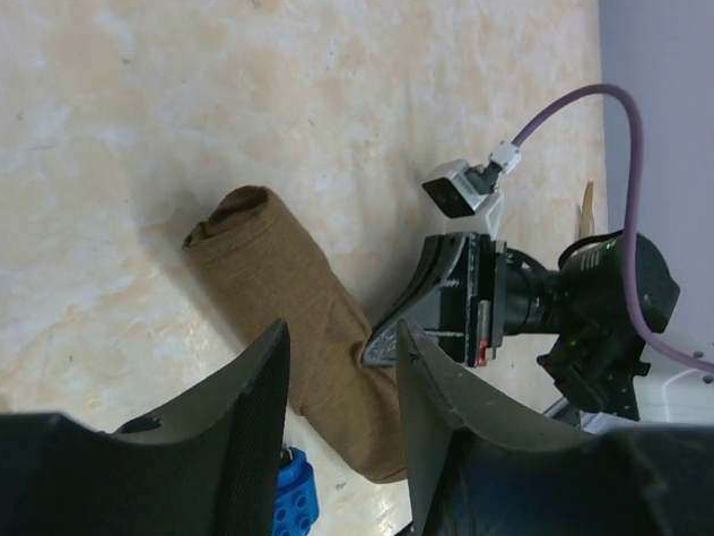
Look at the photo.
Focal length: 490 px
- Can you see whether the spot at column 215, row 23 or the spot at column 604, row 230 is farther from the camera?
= spot at column 604, row 230
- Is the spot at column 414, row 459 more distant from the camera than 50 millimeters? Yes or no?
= yes
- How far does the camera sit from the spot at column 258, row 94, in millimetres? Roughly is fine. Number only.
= 323
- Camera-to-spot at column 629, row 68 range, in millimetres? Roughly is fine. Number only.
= 707
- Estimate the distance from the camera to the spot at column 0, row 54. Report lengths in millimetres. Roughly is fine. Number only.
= 227
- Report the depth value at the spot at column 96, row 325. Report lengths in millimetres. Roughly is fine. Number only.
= 261
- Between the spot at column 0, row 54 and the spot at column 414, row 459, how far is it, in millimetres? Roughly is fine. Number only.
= 262
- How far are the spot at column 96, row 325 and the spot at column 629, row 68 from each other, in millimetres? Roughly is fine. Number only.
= 765
